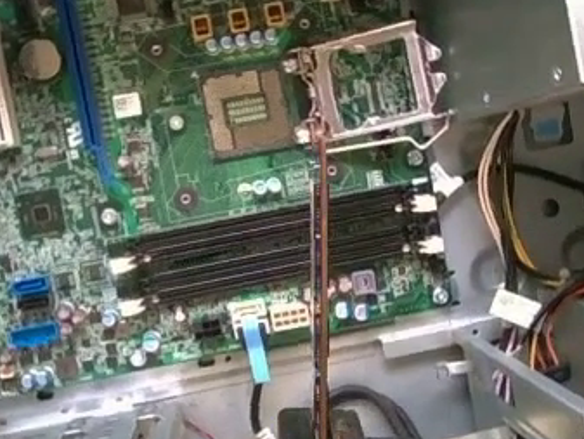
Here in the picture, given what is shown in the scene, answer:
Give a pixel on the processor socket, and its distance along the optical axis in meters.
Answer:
(245,106), 0.342 meters

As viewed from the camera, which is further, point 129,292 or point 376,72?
point 376,72

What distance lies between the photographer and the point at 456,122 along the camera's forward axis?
0.33 m

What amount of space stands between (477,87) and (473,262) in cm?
11.1

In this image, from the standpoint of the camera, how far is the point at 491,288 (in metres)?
0.37

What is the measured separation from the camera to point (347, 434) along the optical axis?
0.494ft

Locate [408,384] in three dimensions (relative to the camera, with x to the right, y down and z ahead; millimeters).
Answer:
(63, 89, 372)

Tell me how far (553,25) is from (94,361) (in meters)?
0.26

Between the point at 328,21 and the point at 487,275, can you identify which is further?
the point at 487,275

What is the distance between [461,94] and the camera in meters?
0.31

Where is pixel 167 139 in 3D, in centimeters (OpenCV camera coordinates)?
(-6.2, -4.0, 34.0)

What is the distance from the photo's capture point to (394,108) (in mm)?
349

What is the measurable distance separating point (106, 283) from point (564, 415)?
0.21 meters

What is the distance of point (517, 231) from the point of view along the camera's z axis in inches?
14.40

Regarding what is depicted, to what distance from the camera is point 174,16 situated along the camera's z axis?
337 millimetres

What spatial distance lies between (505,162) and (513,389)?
0.377 ft

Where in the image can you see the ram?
(321, 314)

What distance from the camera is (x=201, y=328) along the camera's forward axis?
33.3 cm

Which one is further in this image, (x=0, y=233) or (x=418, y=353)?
(x=418, y=353)
